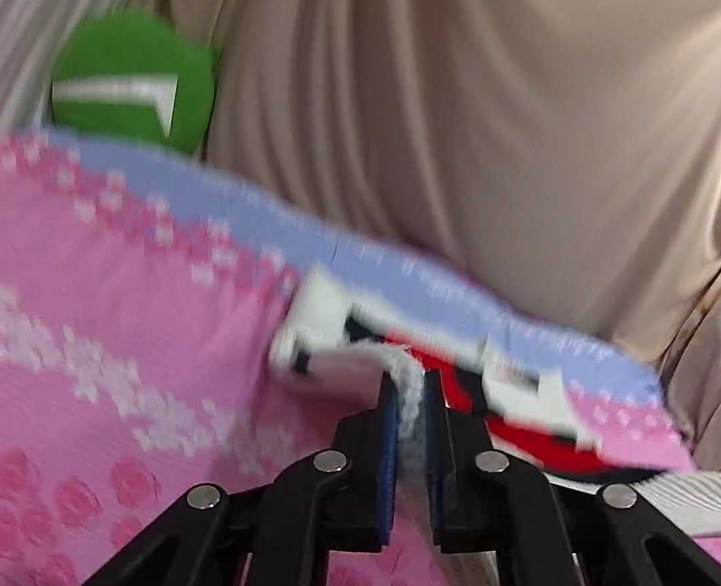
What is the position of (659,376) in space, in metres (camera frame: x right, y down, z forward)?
(0.767, 0.230, 0.860)

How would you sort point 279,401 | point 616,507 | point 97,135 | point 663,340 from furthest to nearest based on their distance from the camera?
point 663,340, point 97,135, point 279,401, point 616,507

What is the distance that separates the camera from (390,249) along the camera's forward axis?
0.776 meters

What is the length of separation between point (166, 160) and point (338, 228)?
38.6cm

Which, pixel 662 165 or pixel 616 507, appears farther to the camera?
pixel 662 165

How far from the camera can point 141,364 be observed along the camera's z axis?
1.082ft

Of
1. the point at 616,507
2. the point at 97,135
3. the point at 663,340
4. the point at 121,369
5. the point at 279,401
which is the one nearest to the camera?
the point at 616,507

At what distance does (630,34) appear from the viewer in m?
0.552

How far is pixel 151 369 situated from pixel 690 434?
105.9 centimetres

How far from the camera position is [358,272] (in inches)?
26.32

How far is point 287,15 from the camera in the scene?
0.638 m

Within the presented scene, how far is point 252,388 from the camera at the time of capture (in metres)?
0.376

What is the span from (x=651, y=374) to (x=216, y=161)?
111.7cm

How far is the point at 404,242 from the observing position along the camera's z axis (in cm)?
89.2

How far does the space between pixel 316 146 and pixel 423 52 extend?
274 millimetres

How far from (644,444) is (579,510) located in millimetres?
778

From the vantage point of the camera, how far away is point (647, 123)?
0.651m

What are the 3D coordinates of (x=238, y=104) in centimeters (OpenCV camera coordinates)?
(-24.8, -36.3, 73.0)

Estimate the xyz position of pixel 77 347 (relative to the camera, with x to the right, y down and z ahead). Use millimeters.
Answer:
(-250, 50, 300)

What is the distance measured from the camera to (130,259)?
43.1 centimetres

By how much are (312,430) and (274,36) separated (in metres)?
0.680

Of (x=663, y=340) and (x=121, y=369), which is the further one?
(x=663, y=340)

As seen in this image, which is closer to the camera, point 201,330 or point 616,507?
point 616,507
